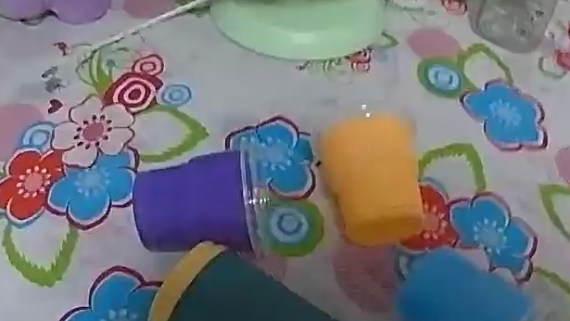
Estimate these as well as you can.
If the purple cup seen at (210, 197) drifted to the right in the image and the orange cup seen at (371, 167) didn't move, would the two get closer horizontally?
yes

Looking at the front of a transparency of this image, is the orange cup seen at (371, 167) on the right or left of the purple cup seen at (210, 197)?
right

